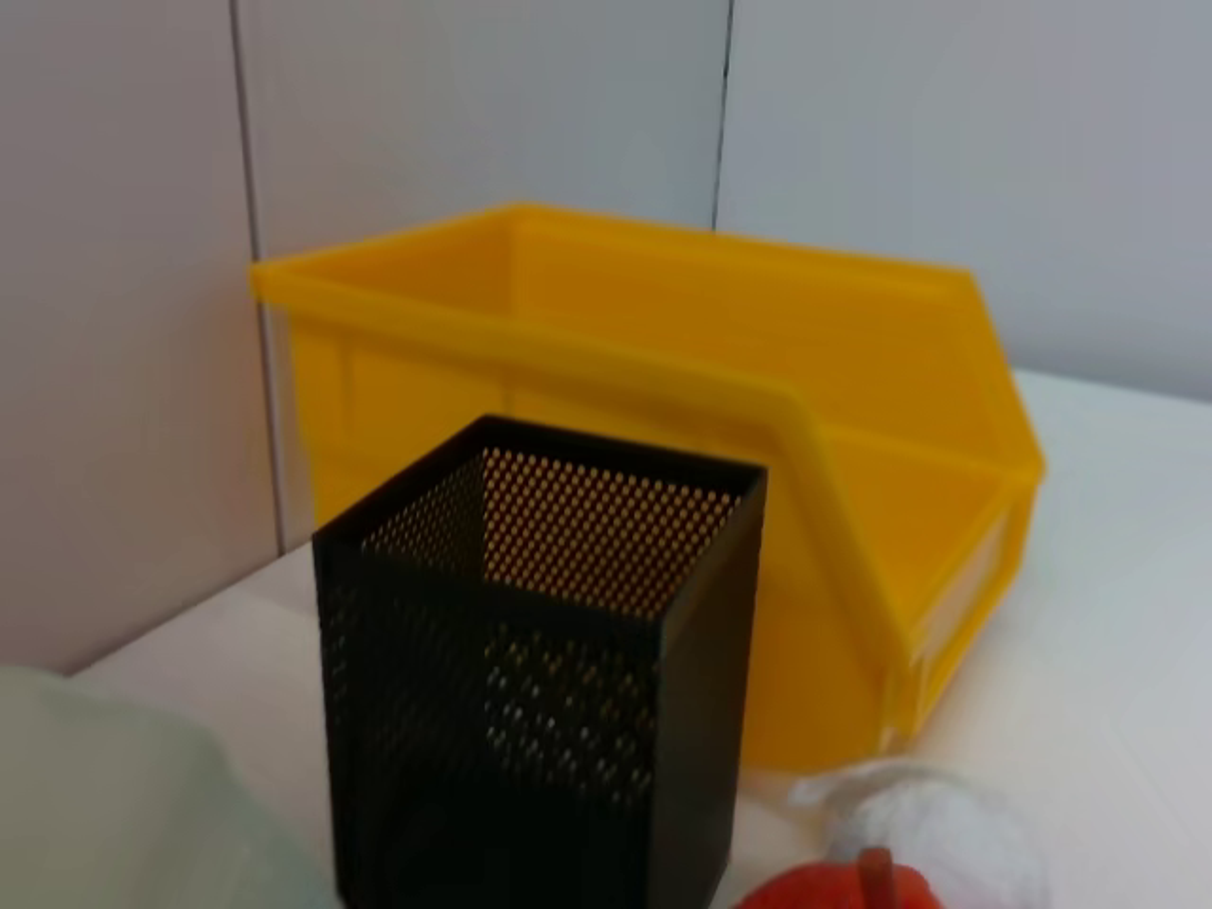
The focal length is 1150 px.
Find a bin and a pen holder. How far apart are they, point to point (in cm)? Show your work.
Bin: pixel (758, 476), depth ≈ 25.2 cm
Pen holder: pixel (540, 684), depth ≈ 21.1 cm
Gap across the image ≈ 5.9 cm
Depth gap = 25.2 − 21.1 = 4.1 cm
Total distance = √(gap across the image² + depth gap²) = √(5.9² + 4.1²) = 7.2 cm
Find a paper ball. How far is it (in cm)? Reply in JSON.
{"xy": [928, 834], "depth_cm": 25.0}
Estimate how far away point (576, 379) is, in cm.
30.4
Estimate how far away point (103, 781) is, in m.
0.254
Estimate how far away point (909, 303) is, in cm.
38.0
